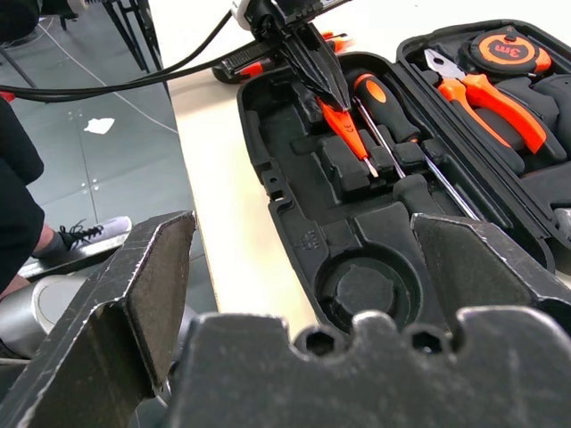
Relative to the camera, the point at column 322, row 311 sits at a depth of 19.1 cm.
Taking depth into account, the point at column 514, row 334 and the point at column 401, row 316 are 15.3 cm apart.
The camera is separated from the point at column 462, row 169 by 24.2 cm.
The point at column 357, row 265 is at a depth of 21.0 cm.
